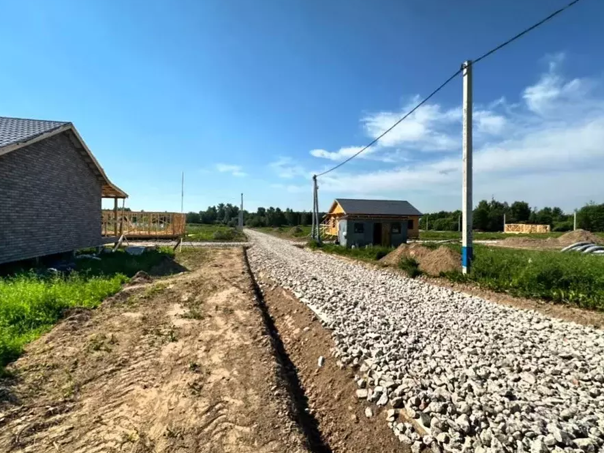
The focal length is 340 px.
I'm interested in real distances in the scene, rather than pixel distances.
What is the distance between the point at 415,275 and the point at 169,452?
10.1 m

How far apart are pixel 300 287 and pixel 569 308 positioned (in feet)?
20.2

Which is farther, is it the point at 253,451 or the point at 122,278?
the point at 122,278

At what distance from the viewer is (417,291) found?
29.9ft

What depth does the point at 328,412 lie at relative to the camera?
3.81 metres

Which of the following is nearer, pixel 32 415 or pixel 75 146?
pixel 32 415

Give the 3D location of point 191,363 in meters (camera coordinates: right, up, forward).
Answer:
(-1.48, -1.84, 4.59)

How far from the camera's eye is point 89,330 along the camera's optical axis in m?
6.00

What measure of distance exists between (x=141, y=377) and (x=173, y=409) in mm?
1002

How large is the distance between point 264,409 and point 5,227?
35.3 ft

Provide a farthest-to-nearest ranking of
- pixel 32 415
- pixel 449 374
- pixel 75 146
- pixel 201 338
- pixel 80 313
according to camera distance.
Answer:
pixel 75 146 → pixel 80 313 → pixel 201 338 → pixel 449 374 → pixel 32 415

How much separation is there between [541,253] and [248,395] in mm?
10522

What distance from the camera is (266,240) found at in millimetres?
33851

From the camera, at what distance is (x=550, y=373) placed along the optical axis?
4.12m

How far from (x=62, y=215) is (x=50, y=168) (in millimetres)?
2005

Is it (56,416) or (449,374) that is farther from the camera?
(449,374)

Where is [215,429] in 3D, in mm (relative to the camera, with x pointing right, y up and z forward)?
(-807, -1901, 3196)

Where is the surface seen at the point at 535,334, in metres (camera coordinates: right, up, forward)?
(3.77, -1.75, 5.46)

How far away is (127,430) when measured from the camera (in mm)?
3183

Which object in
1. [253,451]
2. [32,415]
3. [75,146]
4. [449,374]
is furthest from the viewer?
[75,146]

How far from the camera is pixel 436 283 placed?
10.3 metres

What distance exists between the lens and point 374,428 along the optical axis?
10.9 ft

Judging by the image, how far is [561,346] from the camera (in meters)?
4.95
